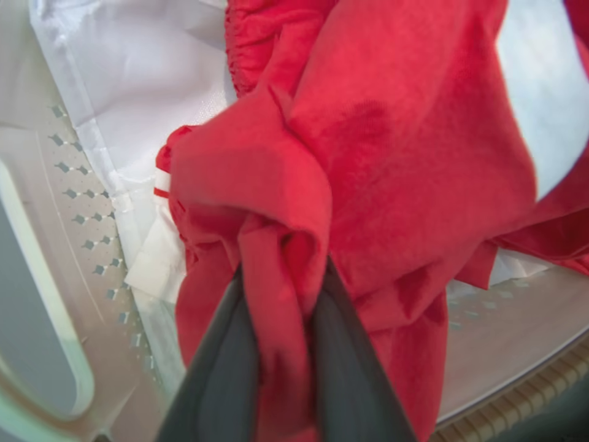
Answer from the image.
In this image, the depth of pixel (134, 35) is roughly 12.5 cm.
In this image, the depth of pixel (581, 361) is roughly 12.5 cm.
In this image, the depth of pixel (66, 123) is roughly 12.6 cm.
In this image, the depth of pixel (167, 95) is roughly 15.8 cm.
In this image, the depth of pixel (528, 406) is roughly 11.8 cm.
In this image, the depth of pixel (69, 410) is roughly 9.2 cm.
